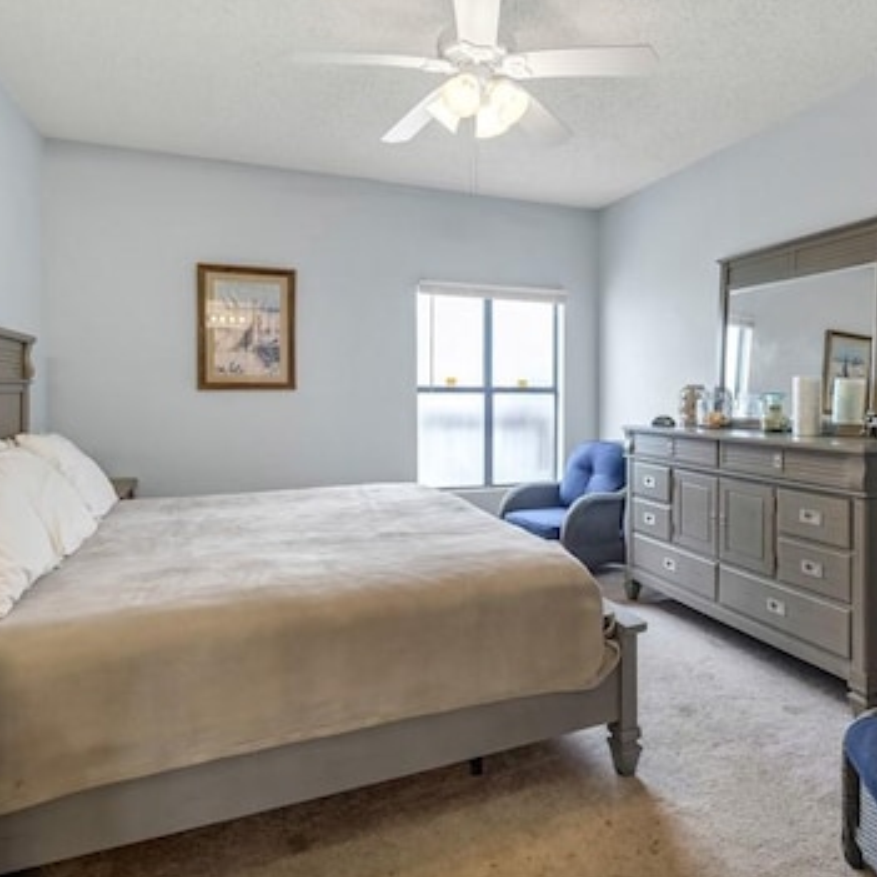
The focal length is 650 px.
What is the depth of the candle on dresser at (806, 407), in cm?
312.5
